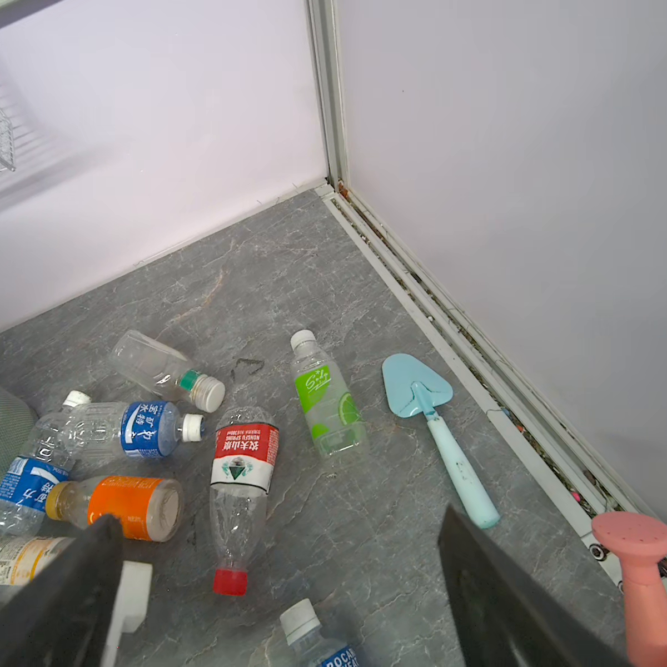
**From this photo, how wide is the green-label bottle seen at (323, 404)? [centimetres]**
6 cm

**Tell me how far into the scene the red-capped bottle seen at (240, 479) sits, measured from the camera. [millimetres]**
381 mm

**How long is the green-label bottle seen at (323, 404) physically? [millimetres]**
156 mm

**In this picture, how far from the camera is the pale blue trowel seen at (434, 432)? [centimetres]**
40 cm

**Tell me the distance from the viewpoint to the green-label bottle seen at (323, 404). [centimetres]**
41 cm

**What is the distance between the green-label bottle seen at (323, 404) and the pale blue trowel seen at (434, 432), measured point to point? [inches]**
5 in

